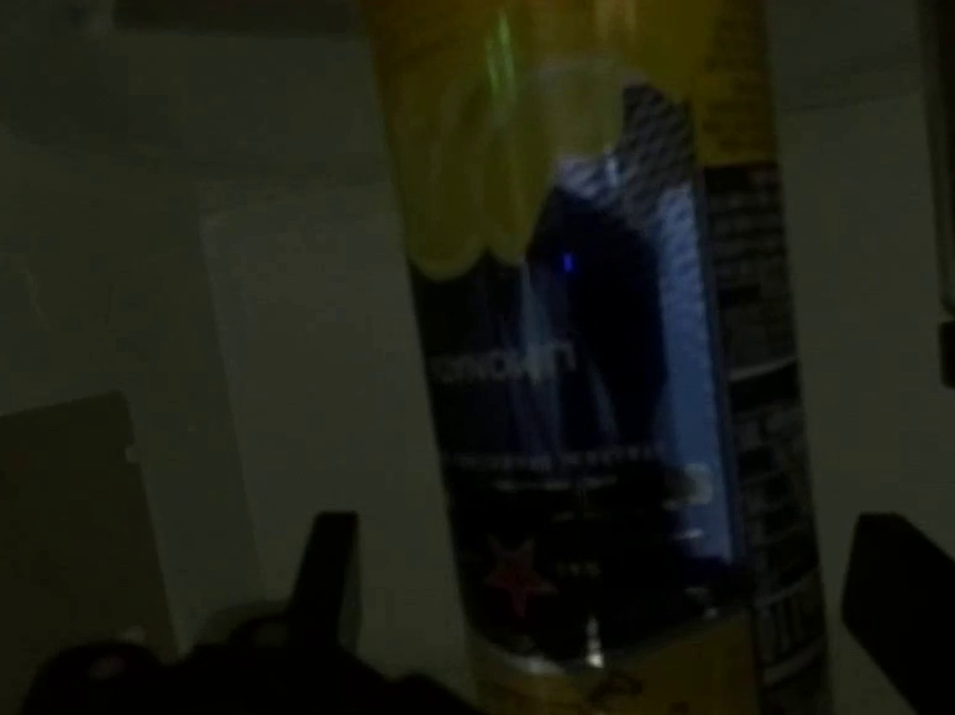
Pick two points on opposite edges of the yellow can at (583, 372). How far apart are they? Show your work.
Actual size ~ 5.7 cm
Edges: (427, 389), (795, 349)
Apparent size = sqrt((795 - 427)**2 + (389 - 349)**2) = 370 px
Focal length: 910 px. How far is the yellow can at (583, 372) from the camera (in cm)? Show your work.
Depth = focal length * actual size / apparent size = 910 * 5.7 / 370 = 14.0 cm
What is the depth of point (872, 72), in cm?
33.1
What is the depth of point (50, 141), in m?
0.28
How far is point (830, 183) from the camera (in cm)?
39.4
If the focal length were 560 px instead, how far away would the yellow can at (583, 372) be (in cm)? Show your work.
Depth = focal length * actual size / apparent size = 560 * 5.7 / 370 = 8.6 cm
